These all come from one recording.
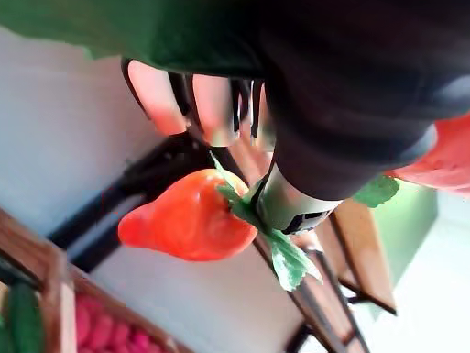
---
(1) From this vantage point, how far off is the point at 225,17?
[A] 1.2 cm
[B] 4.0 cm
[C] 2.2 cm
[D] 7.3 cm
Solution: [D]
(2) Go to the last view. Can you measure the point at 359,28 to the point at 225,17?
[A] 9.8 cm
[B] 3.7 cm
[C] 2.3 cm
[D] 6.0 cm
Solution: [B]
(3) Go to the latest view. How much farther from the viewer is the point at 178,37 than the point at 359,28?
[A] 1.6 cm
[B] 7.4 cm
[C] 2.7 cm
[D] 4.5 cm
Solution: [C]
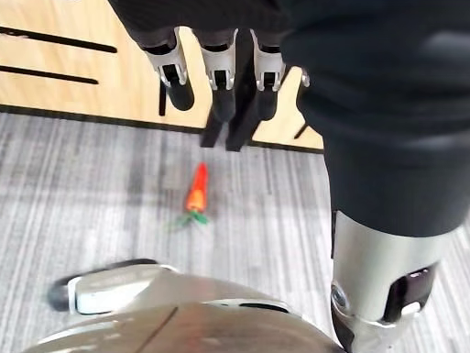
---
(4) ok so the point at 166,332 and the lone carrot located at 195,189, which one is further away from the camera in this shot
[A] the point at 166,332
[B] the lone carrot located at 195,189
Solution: [B]
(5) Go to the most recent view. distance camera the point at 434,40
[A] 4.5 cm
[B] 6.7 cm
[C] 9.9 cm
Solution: [A]
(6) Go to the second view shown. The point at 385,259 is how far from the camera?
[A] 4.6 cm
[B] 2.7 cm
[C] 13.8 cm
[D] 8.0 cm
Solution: [D]
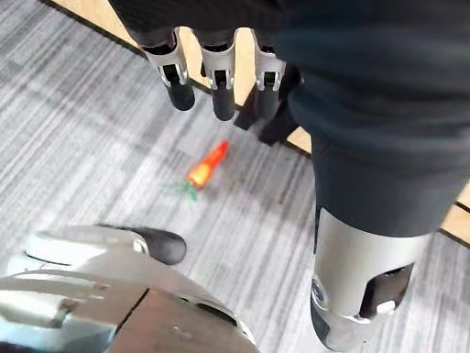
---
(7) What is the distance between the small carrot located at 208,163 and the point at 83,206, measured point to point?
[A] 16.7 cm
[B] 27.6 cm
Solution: [B]
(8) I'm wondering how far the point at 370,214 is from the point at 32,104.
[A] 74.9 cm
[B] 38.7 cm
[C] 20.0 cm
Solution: [A]
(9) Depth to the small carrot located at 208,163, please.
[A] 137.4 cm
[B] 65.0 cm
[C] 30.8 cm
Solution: [B]
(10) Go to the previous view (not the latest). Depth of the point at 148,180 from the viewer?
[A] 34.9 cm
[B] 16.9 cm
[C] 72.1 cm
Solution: [C]
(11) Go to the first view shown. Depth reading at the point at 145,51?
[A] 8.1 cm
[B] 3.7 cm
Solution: [A]
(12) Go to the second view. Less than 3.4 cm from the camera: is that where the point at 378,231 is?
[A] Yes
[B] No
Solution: [B]
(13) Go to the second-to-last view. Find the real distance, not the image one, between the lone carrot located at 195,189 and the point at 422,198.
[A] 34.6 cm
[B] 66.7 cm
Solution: [B]
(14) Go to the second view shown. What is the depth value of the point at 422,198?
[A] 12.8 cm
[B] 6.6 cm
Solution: [B]
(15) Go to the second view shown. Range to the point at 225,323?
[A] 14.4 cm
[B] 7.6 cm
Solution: [A]
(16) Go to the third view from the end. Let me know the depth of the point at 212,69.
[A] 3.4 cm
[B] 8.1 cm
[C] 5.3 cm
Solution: [B]
